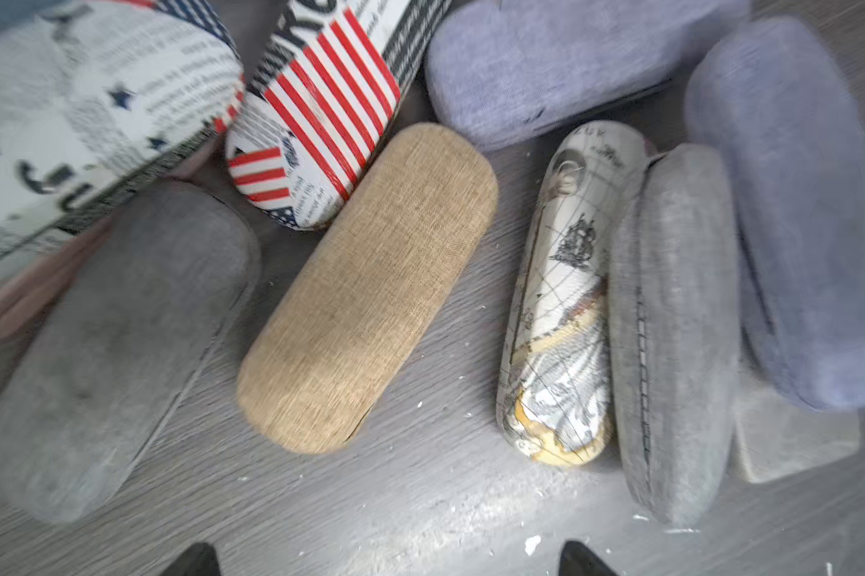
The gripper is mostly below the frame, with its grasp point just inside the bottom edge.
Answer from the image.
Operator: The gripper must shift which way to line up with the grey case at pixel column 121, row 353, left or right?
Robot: I'm going with left.
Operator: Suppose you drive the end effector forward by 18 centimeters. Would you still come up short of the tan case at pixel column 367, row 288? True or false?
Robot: false
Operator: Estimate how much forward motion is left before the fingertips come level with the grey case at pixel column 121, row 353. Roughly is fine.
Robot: 8 centimeters forward.
